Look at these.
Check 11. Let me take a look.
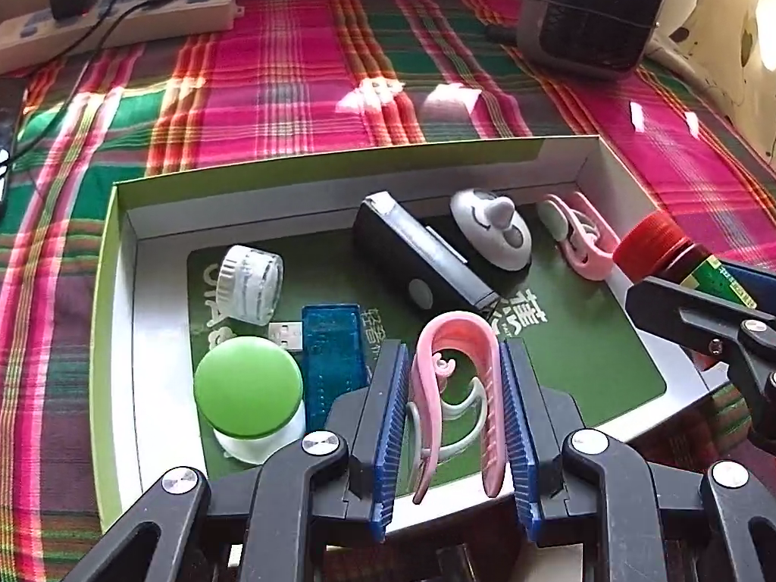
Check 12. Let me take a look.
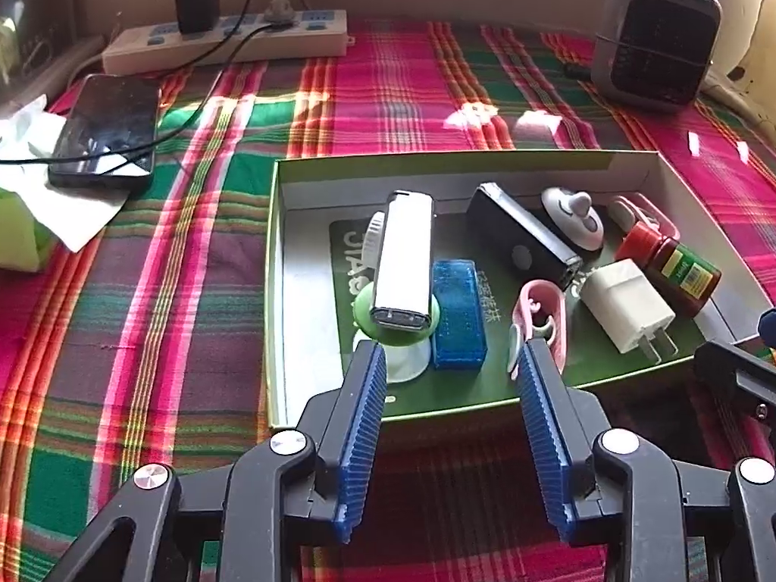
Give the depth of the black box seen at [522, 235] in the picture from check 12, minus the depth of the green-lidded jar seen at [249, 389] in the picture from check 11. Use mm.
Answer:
107 mm
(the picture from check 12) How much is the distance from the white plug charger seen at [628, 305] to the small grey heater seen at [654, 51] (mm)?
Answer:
281 mm
